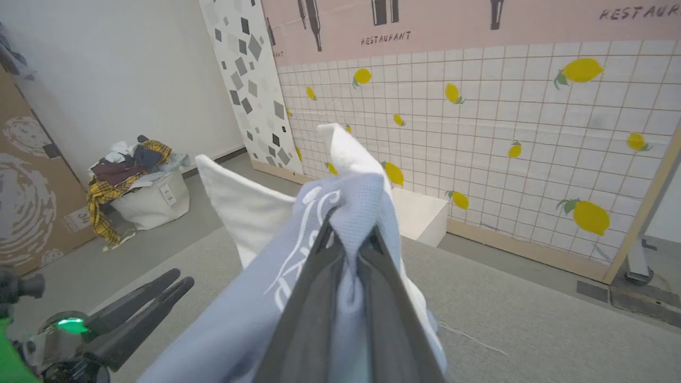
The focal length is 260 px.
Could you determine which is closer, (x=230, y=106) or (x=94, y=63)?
(x=94, y=63)

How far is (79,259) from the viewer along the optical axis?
1264 mm

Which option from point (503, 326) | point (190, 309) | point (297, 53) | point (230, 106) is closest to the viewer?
point (503, 326)

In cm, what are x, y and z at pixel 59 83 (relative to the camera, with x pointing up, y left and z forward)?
(57.2, 150.1, 131.2)

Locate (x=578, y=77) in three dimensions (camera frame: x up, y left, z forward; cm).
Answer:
(25.0, -52.7, 56.2)

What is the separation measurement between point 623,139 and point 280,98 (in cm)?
119.9

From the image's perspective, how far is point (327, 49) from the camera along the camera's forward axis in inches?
37.81

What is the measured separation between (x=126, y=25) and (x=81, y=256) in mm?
1304

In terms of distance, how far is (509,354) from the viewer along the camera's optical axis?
27.6cm

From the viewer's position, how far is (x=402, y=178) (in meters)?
1.013

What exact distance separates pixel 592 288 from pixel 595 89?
54.1 cm

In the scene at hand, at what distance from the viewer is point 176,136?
1.806 meters

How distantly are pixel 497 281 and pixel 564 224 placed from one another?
1.737 feet

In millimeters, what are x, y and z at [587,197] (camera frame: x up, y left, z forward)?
(-19, -628, 649)

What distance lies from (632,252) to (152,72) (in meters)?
2.337

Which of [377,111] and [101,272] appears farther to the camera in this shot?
[101,272]

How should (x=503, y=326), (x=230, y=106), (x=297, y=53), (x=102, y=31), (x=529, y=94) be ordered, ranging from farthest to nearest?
(x=230, y=106) → (x=102, y=31) → (x=297, y=53) → (x=529, y=94) → (x=503, y=326)

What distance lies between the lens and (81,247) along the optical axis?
135.6 centimetres

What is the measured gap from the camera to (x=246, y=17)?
115.3 centimetres

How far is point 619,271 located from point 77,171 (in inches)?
95.72

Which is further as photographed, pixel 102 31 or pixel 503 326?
pixel 102 31

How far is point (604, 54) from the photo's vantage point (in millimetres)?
518

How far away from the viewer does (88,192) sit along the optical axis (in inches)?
46.51
